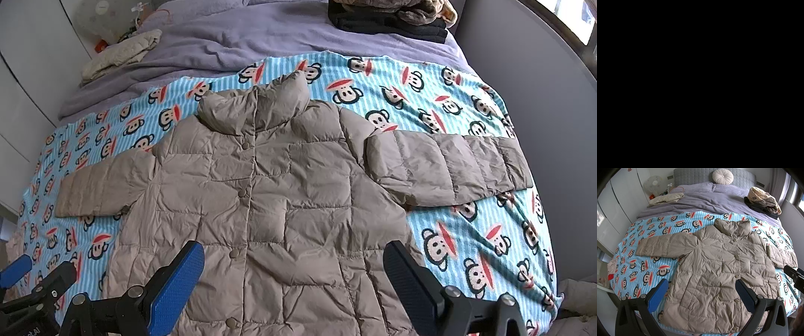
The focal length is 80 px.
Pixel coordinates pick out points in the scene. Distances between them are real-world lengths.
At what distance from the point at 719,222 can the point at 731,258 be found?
0.221 metres

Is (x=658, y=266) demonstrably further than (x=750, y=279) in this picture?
Yes

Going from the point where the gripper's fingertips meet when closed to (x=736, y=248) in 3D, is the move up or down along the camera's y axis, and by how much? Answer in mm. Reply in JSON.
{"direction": "up", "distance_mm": 74}

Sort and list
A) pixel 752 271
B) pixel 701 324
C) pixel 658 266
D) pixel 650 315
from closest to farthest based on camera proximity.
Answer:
pixel 650 315, pixel 701 324, pixel 752 271, pixel 658 266

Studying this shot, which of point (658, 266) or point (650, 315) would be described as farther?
point (658, 266)

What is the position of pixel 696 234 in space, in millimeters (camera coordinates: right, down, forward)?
(-27, -122, 439)

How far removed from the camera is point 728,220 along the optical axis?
1.732 ft

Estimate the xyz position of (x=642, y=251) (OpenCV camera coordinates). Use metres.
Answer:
(-0.393, -0.031, 0.420)

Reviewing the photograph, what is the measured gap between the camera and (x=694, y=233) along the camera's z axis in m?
0.450

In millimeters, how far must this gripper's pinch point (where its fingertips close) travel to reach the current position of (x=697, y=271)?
212

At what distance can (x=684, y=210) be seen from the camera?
2.026 ft

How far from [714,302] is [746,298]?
22.9cm

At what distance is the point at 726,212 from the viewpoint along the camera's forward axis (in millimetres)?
558

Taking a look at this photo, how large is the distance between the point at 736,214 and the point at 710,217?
216mm

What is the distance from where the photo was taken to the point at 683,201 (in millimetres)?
681

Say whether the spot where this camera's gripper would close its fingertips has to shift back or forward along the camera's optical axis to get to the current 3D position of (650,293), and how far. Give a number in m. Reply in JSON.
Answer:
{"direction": "back", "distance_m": 0.062}

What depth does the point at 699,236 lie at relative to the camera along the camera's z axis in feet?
1.395

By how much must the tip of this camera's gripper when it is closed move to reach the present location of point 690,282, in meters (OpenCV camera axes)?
(-0.045, 0.071, 0.183)

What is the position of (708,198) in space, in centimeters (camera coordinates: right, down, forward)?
(7.4, -62.4, 68.6)

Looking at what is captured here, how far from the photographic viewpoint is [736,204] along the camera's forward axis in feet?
2.036

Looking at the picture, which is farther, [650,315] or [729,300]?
[729,300]

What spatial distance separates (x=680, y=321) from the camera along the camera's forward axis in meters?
0.213

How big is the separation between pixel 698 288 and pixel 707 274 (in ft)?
0.225

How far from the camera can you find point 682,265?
1.164 feet

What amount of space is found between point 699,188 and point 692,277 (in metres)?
1.304

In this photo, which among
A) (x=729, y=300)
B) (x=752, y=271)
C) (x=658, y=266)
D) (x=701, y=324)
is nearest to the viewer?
(x=701, y=324)

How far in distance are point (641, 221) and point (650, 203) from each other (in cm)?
29.7
